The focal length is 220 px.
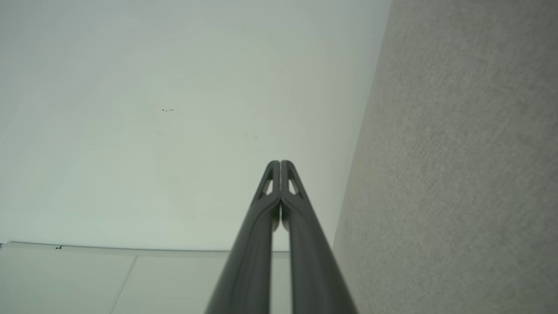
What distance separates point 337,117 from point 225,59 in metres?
0.314

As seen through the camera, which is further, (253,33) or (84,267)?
(84,267)

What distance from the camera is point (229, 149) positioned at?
2.000 feet

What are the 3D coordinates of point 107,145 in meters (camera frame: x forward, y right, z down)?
(0.599, -0.495, -0.027)

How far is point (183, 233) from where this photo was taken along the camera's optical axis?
2.607 feet

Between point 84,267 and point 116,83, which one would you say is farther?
point 84,267

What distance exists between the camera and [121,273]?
28.78 inches

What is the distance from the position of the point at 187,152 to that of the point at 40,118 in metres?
0.410

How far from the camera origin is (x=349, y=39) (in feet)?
1.590

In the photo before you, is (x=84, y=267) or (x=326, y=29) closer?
(x=326, y=29)

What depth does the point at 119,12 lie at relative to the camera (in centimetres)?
44.3

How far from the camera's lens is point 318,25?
473mm

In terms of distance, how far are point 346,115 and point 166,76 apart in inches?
18.07

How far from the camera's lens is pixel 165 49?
19.07 inches

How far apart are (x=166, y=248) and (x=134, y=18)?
2.572 feet

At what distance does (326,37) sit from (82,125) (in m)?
0.684

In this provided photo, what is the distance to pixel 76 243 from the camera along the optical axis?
804 mm

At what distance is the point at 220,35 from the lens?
47.9 cm

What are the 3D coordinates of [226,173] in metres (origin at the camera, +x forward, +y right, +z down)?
(0.652, -0.162, 0.055)

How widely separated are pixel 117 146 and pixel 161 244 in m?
0.435

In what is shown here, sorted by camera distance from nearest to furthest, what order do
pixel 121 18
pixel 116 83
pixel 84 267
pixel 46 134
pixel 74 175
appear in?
pixel 121 18, pixel 116 83, pixel 46 134, pixel 74 175, pixel 84 267

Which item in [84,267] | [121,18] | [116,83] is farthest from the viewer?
[84,267]

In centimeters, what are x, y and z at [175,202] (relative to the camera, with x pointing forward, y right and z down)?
(71.1, -34.7, 15.7)
